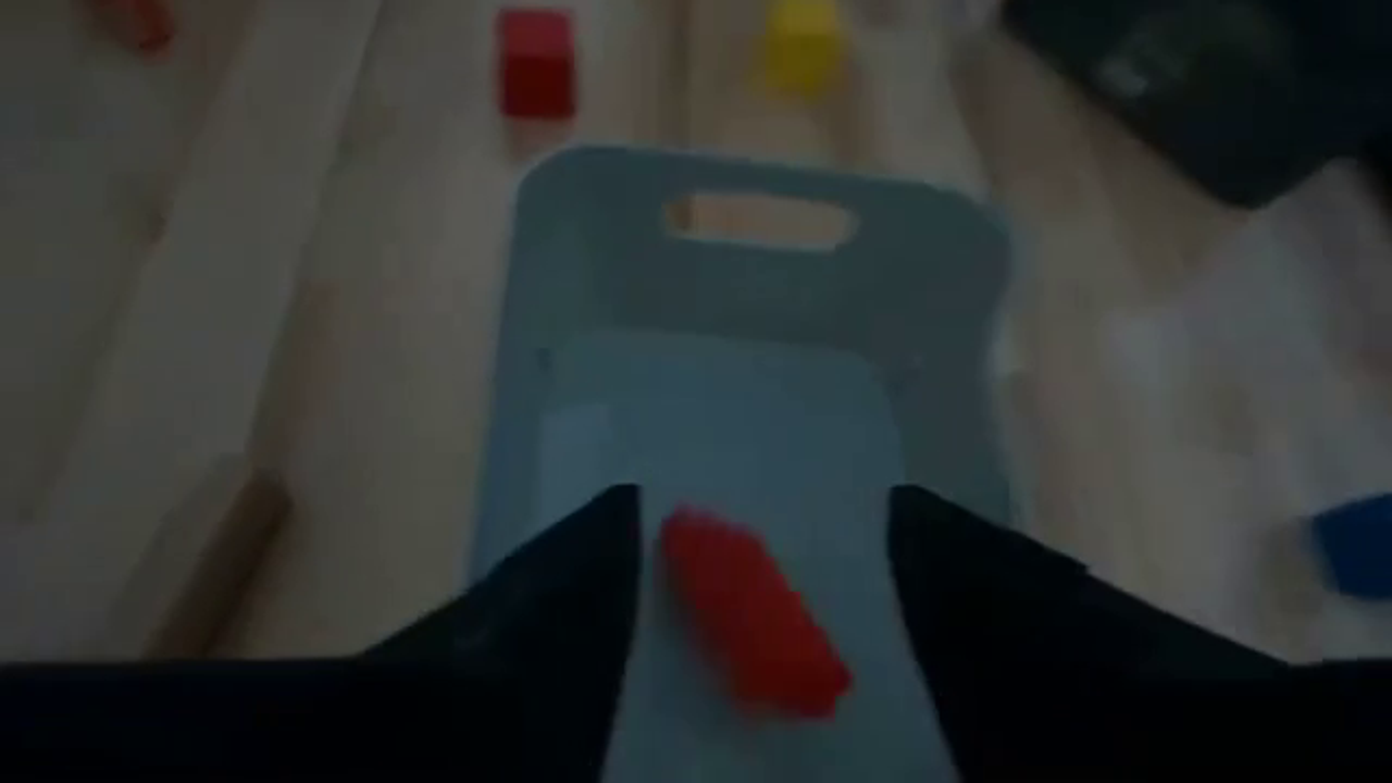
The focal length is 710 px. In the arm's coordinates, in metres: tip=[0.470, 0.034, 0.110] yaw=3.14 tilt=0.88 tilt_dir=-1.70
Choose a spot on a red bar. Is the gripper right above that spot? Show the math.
Red bar: at (751, 612)
Where the gripper would land: (678, 645)
Offset right in the picture: about 0.016 m
Offset up in the picture: about 0.004 m
Picture right, in the arm's axes = (cos(yaw), sin(yaw)) = (cos(3.14), sin(3.14)) = (-1.000, 0.002)
Picture up, in the arm's axes = (-sin(yaw), cos(yaw)) = (-0.002, -1.000)
Move = offset right * picture right + offset up * picture up = 0.016 * (-1.000, 0.002) + 0.004 * (-0.002, -1.000) = (-0.016, -0.004) m
Target = tip + move = (0.470, 0.034) + (-0.016, -0.004) = (0.454, 0.030) m
Length of the move = sqrt((-0.016)^2 + (-0.004)^2) = 0.016 m
Lined up (within 0.02 m)? 0.016 < 0.02, so yes
